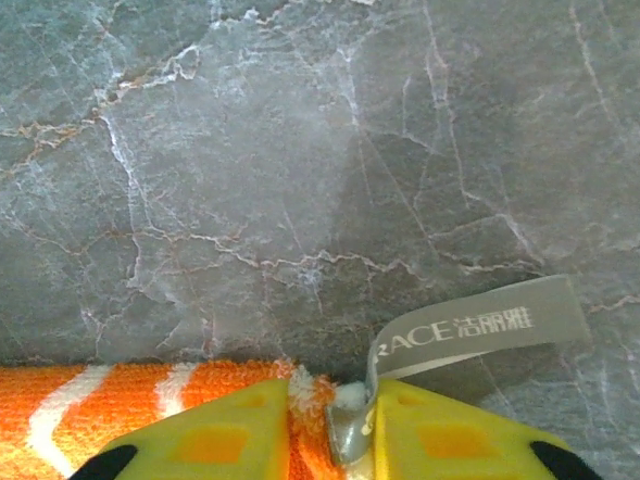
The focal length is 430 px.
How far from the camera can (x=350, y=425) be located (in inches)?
3.25

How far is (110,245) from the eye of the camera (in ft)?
0.332

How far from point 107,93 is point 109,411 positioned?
0.071 m

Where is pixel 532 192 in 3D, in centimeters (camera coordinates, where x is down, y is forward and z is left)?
(-0.9, 7.6, -3.9)

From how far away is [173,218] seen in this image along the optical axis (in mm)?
95

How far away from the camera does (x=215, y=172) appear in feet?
0.297

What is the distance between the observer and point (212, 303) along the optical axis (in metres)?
0.098

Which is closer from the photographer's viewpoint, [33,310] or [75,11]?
[75,11]

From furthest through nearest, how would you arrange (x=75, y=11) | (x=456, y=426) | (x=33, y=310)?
(x=33, y=310) → (x=75, y=11) → (x=456, y=426)

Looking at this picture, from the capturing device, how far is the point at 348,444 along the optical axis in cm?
8.2

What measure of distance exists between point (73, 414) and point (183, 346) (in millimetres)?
30

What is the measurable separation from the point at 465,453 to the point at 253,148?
6.9cm

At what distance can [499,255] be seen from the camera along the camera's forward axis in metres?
0.080

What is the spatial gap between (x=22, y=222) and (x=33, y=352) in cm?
3.6

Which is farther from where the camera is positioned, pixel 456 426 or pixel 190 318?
pixel 190 318

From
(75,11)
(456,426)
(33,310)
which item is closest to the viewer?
(456,426)

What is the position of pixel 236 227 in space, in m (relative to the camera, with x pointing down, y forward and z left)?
(-0.003, 0.092, 0.018)

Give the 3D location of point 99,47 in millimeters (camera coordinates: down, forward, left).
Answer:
(-41, 91, 47)

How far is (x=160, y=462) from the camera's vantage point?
0.061 metres

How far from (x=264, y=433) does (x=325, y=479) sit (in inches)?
0.98

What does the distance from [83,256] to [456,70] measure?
0.094 metres

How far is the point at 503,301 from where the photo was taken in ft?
0.267
